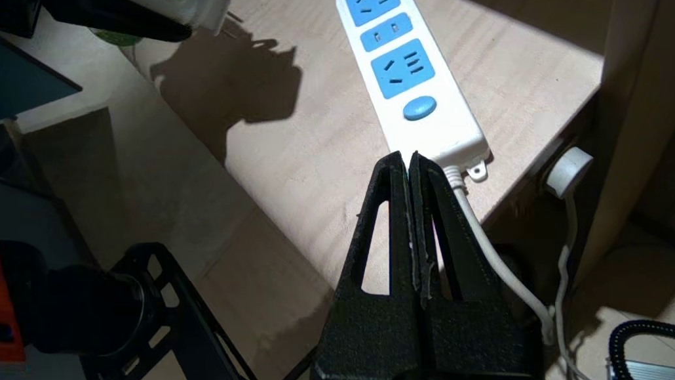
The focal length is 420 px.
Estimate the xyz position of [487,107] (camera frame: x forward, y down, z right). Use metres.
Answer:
(0.242, -0.049, 0.089)

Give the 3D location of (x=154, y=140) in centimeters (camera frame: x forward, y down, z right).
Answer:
(157.4, -18.3, -66.4)

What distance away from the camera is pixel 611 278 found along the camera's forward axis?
29.25 inches

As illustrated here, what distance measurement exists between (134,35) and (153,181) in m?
1.35

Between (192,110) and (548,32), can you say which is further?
(192,110)

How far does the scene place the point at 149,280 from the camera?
0.50 metres

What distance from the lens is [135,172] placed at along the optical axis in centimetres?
157.3

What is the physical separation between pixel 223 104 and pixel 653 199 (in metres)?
0.69

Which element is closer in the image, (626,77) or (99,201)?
(626,77)

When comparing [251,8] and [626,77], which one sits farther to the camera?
[251,8]

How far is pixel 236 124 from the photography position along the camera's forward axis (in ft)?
1.12

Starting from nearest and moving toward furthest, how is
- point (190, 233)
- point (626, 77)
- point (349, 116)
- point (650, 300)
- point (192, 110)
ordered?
point (626, 77), point (349, 116), point (192, 110), point (650, 300), point (190, 233)

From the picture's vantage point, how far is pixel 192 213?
1360 mm

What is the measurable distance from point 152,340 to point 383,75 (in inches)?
15.20

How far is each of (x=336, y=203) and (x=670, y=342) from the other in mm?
746

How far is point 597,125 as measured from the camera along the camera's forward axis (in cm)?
24.7

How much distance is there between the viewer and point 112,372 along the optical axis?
1.504ft

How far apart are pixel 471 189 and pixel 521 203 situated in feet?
0.15

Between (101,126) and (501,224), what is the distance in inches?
73.41

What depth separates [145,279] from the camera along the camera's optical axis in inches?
19.69

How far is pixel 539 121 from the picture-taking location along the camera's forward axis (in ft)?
0.74

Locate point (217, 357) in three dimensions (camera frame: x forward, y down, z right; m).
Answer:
(0.429, 0.166, -0.118)

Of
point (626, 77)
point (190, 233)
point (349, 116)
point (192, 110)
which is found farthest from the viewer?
point (190, 233)
